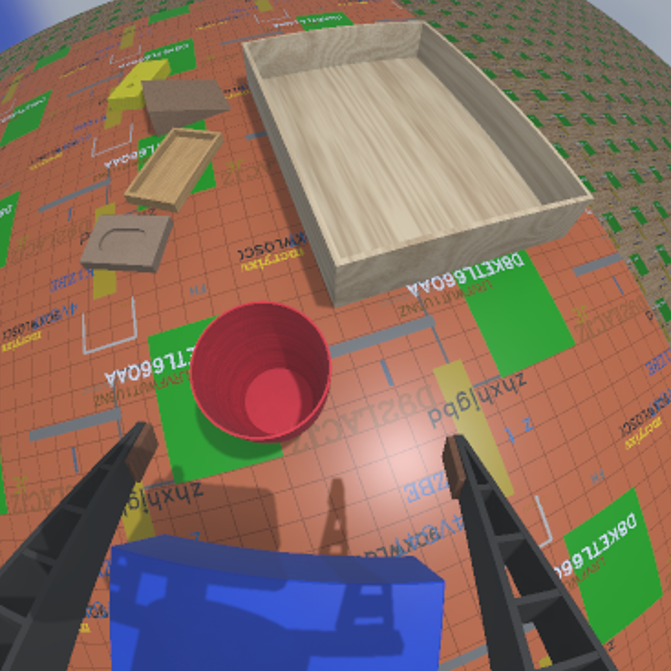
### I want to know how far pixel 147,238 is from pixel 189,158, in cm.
9.1

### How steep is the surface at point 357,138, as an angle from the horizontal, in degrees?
0

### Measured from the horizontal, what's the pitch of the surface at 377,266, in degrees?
90

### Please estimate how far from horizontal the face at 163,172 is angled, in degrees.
1

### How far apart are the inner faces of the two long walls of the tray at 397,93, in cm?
19.1

